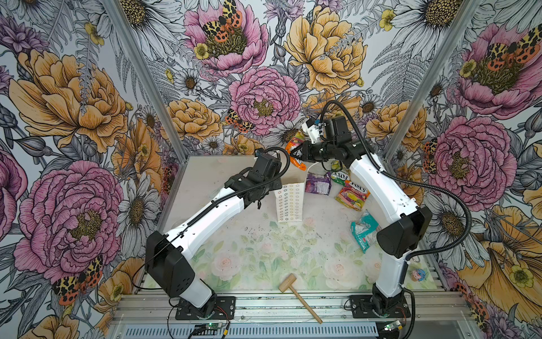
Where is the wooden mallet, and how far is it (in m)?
(288, 282), 0.793 m
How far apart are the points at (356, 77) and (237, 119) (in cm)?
58.8
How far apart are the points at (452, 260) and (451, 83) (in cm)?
68.2
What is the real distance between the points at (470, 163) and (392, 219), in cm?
49.2
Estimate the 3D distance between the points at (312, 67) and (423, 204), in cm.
79.1
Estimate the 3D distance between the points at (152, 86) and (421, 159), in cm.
125.3
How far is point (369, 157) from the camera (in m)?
0.542
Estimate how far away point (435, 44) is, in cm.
83.8
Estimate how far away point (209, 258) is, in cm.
86.9
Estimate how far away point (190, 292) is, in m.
0.557
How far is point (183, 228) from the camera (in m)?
0.455
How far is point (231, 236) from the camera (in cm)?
94.3
